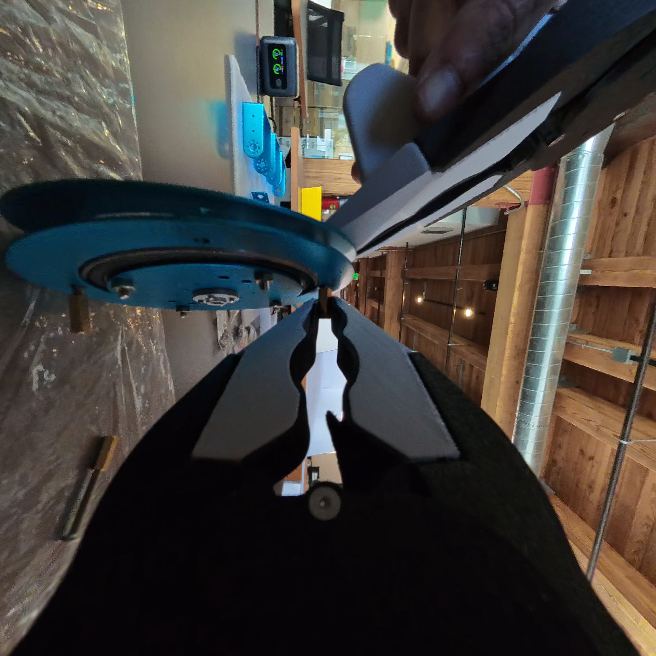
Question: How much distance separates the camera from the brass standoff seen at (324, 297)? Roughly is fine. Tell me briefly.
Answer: Around 0.13 metres.

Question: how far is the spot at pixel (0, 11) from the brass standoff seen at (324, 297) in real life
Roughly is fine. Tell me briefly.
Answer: Approximately 0.14 metres.

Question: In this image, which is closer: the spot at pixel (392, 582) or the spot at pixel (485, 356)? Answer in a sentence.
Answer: The spot at pixel (392, 582) sits closer.

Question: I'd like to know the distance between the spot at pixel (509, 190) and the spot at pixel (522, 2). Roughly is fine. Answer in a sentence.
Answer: That's roughly 3.09 metres.

